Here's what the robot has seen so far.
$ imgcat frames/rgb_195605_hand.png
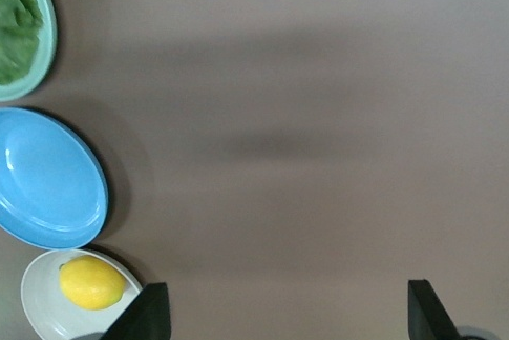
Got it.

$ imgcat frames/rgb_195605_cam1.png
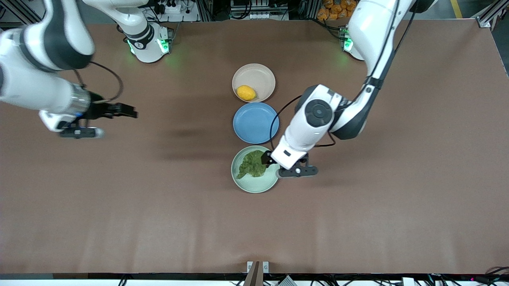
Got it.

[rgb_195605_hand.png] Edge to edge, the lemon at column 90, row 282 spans 6.1 centimetres.
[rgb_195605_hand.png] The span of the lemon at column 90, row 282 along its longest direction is 8.9 centimetres.
